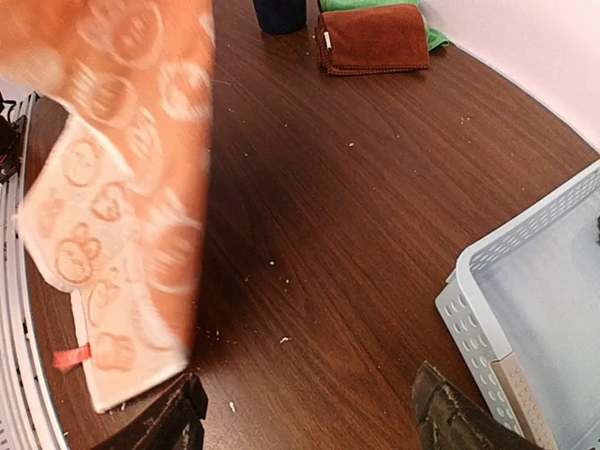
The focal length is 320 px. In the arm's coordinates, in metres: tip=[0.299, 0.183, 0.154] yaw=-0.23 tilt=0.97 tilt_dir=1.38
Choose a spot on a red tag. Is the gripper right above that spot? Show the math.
Red tag: pixel (69, 358)
Going straight down, the gripper lands at: (321, 396)
Gap right in the picture ≈ -0.247 m
Gap up in the picture ≈ 0.010 m
Picture right, in the arm's axes = (cos(yaw), sin(yaw)) = (cos(-0.23), sin(-0.23)) = (0.974, -0.228)
Picture up, in the arm's axes = (-sin(yaw), cos(yaw)) = (0.228, 0.974)
Move = gap right · picture right + gap up · picture up = -0.247 · (0.974, -0.228) + 0.010 · (0.228, 0.974) = (-0.238, 0.066) m
Goal = tip + move = (0.299, 0.183) + (-0.238, 0.066) = (0.061, 0.249) m
Distance to move = √((-0.238)² + 0.066²) = 0.247 m
Lined up (within 0.02 m)? 0.247 ≥ 0.02, so no
